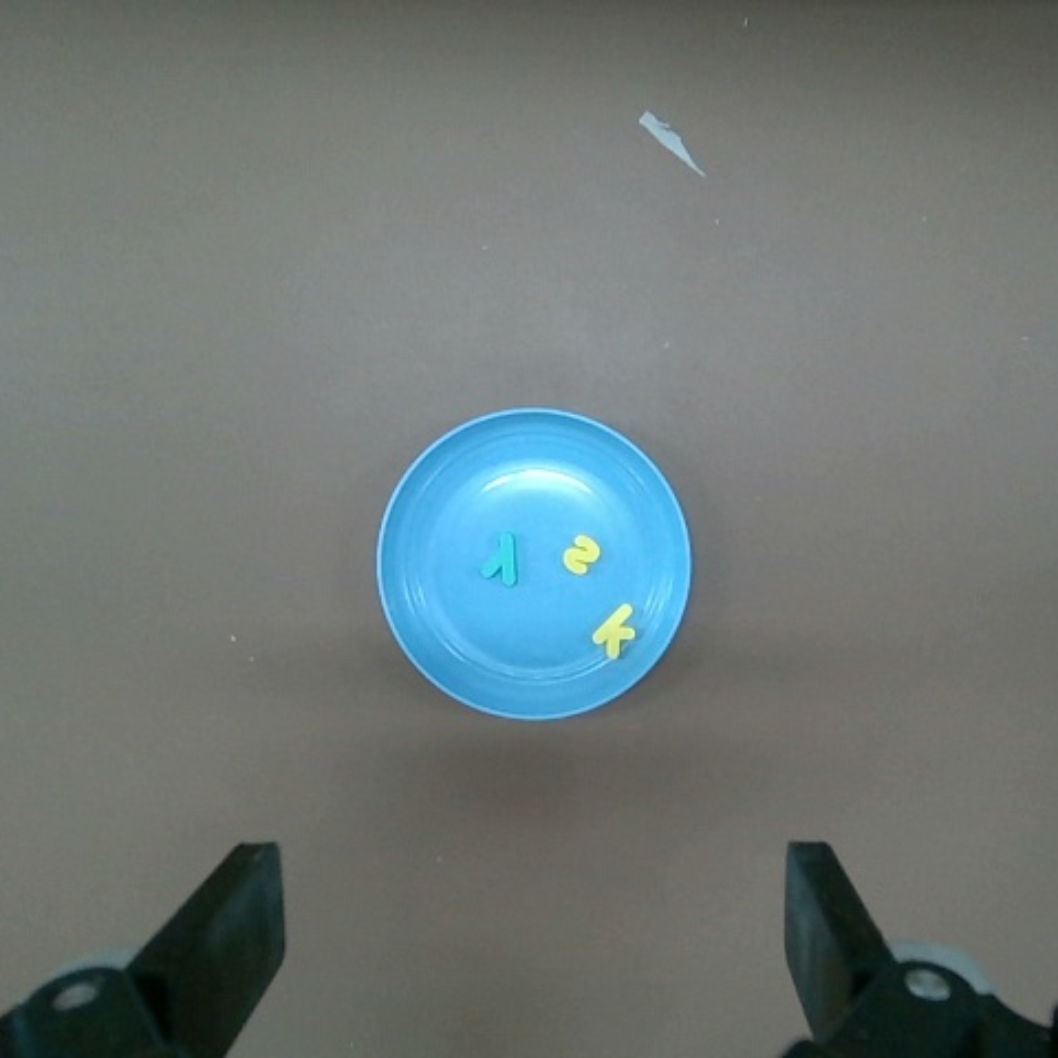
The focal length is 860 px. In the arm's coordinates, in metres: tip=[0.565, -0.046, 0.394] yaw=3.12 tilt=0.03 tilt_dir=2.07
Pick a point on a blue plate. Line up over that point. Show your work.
Blue plate: pixel (532, 538)
Where the gripper would land: (568, 567)
Gap right in the picture ≈ -0.022 m
Gap up in the picture ≈ 0.019 m
Picture right, in the arm's axes = (cos(yaw), sin(yaw)) = (cos(3.12), sin(3.12)) = (-1.000, 0.022)
Picture up, in the arm's axes = (-sin(yaw), cos(yaw)) = (-0.022, -1.000)
Move = gap right · picture right + gap up · picture up = -0.022 · (-1.000, 0.022) + 0.019 · (-0.022, -1.000) = (0.022, -0.019) m
Goal = tip + move = (0.565, -0.046) + (0.022, -0.019) = (0.587, -0.065) m
Length of the move = √(0.022² + (-0.019)²) = 0.029 m
Already lined up (within 0.02 m)? 0.029 ≥ 0.02, so no
